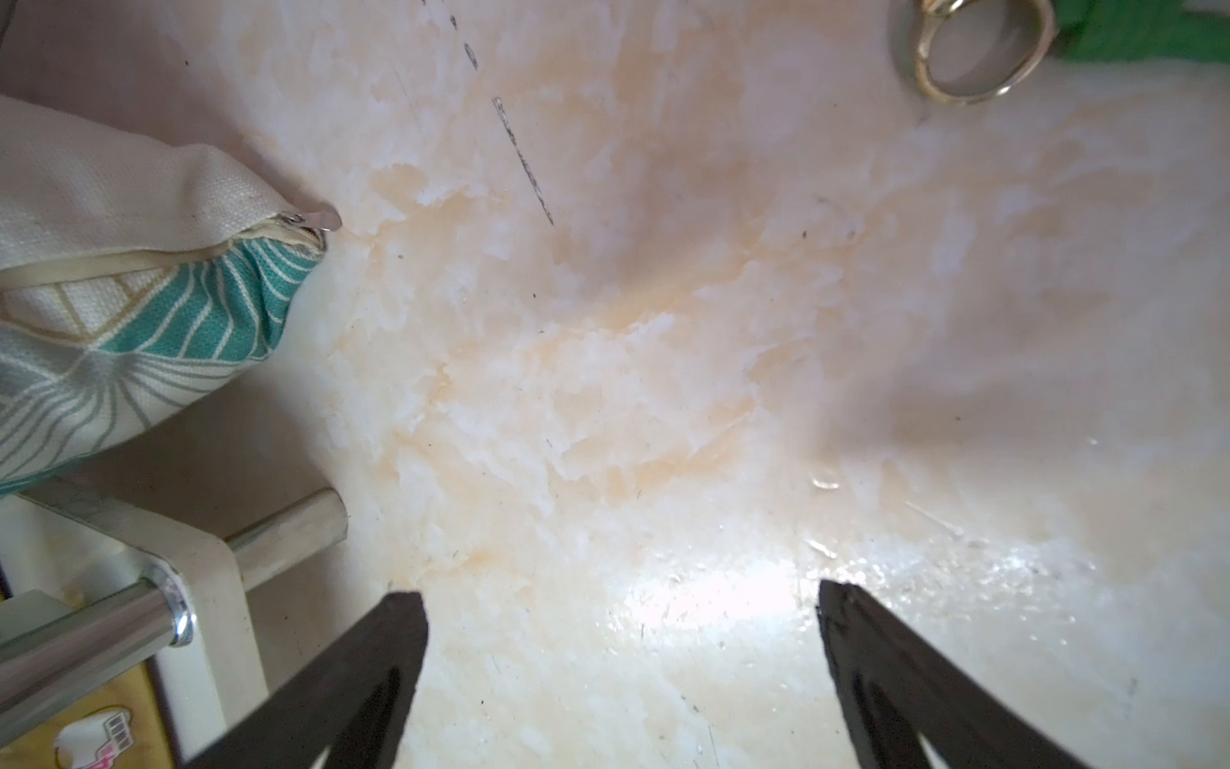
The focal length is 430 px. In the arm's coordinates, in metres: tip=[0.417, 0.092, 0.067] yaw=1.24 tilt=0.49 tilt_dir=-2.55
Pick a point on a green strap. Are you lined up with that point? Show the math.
Green strap: at (1108, 30)
Where the gripper would land: (687, 510)
Offset right in the image ≈ 0.082 m
Offset up in the image ≈ 0.115 m
Image right, in the arm's axes = (cos(yaw), sin(yaw)) = (cos(1.24), sin(1.24)) = (0.325, 0.946)
Image up, in the arm's axes = (-sin(yaw), cos(yaw)) = (-0.946, 0.325)
Move = offset right × image right + offset up × image up = 0.082 × (0.325, 0.946) + 0.115 × (-0.946, 0.325) = (-0.082, 0.115) m
Target = tip + move = (0.417, 0.092) + (-0.082, 0.115) = (0.335, 0.207) m
Distance to move = √((-0.082)² + 0.115²) = 0.141 m
Lined up (within 0.02 m)? 0.141 ≥ 0.02, so no
